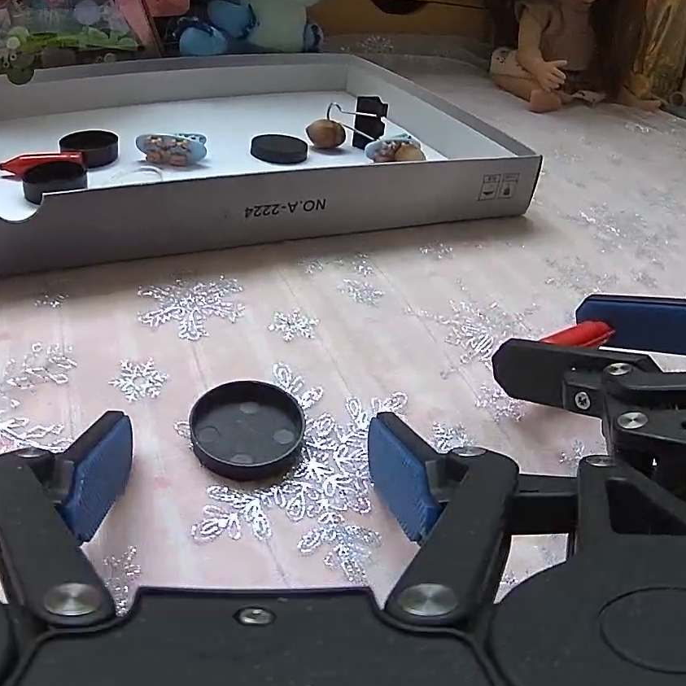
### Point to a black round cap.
[248, 428]

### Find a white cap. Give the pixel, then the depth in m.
not visible

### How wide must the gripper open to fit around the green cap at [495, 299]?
not in the image

